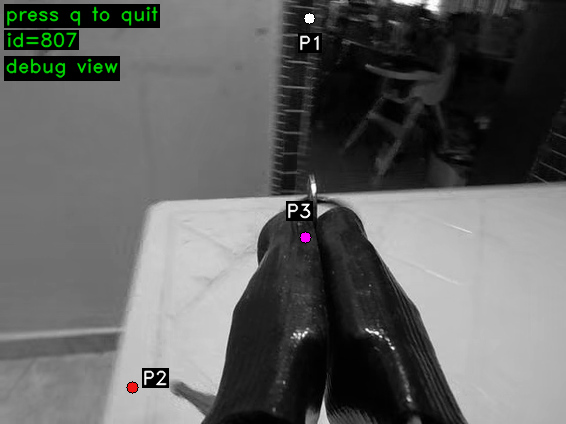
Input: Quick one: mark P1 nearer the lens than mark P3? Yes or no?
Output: No.
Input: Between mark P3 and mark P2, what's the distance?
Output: 8.6 inches.
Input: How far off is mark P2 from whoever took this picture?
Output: 9.2 inches.
